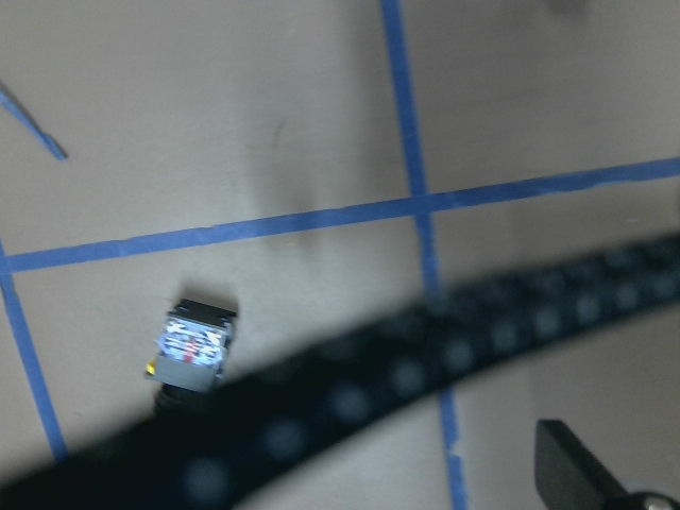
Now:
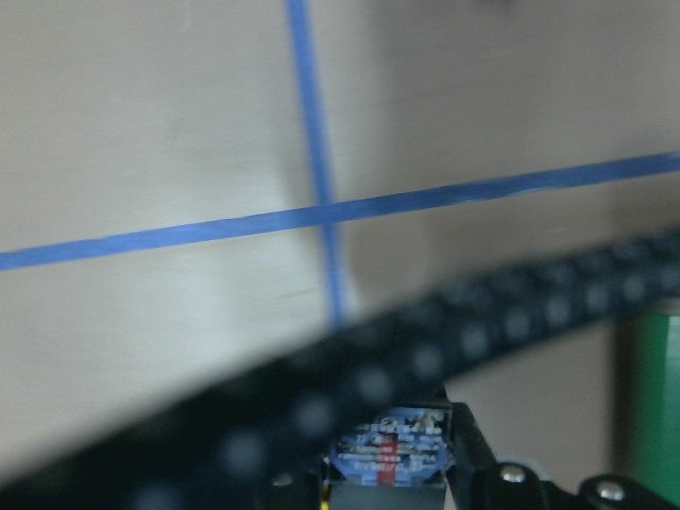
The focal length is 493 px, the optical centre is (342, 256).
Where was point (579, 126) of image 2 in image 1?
[652, 125]
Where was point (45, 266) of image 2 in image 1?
[157, 253]
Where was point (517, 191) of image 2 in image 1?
[596, 184]
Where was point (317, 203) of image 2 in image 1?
[410, 195]
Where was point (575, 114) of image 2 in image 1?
[649, 113]
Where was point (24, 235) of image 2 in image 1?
[141, 224]
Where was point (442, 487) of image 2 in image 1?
on the gripper
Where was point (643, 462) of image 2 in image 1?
out of view
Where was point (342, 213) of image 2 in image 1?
[434, 203]
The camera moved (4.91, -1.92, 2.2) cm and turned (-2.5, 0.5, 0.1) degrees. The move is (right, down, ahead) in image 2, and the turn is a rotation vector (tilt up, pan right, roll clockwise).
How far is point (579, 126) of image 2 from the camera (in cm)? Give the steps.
Match in image 1: (652, 125)
Lens distortion: small
Corrected for the turn = (652, 125) rotated by (2.5, -0.5, -0.1) degrees = (650, 102)
Shift in x = 650 - 579 = 71 px
Pixels from centre = 650 - 342 = 308 px
Depth = (focal length · move right - pixels from centre · move ahead) / shift = (493 · 4.91 - 308 · 2.2) / 71 = (2420.63 - 677.6) / 71 = 1743.03 / 71 = 24.5 cm
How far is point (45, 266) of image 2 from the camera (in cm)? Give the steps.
Match in image 1: (157, 253)
Lens distortion: small
Corrected for the turn = (157, 253) rotated by (2.5, -0.5, -0.1) degrees = (152, 232)
Shift in x = 152 - 45 = 107 px
Pixels from centre = 152 - 342 = -190 px
Depth = (focal length · move right - pixels from centre · move ahead) / shift = (493 · 4.91 - (-190) · 2.2) / 107 = (2420.63 - (-418)) / 107 = 2838.63 / 107 = 26.5 cm
